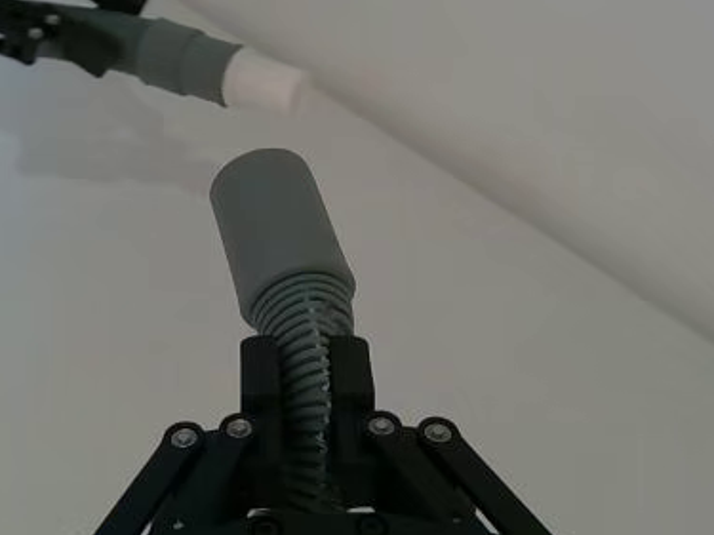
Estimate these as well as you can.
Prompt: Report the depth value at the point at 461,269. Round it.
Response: 0.42 m

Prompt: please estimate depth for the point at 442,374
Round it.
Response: 0.36 m

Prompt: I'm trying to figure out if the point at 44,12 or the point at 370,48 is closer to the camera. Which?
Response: the point at 44,12

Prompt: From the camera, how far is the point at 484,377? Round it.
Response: 0.36 m

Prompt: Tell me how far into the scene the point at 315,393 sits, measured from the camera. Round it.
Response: 0.16 m

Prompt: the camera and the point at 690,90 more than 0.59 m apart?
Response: no

